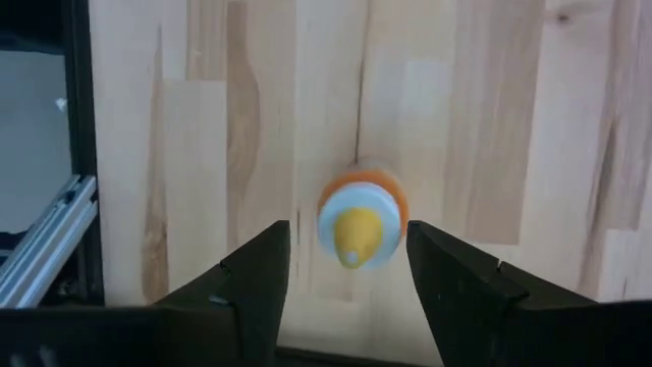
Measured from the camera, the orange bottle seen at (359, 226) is 0.097 metres away.
